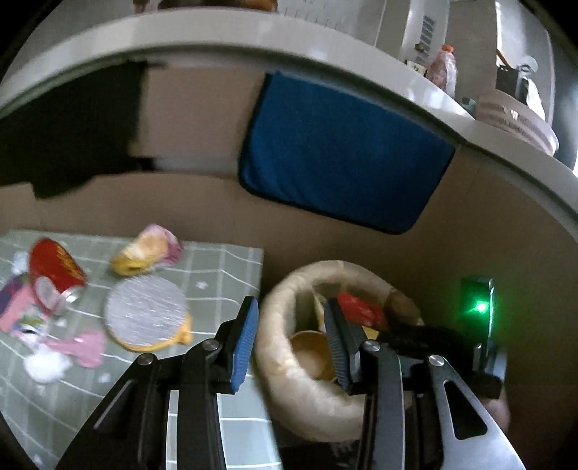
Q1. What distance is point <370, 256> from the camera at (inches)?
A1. The camera sees point <370, 256> at a depth of 17.7 inches.

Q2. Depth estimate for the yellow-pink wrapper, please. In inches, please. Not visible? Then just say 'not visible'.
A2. From the lens, the yellow-pink wrapper is about 10.5 inches away.

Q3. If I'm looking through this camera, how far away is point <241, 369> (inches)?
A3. The depth at point <241, 369> is 2.9 inches.

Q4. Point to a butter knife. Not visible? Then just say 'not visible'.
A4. not visible

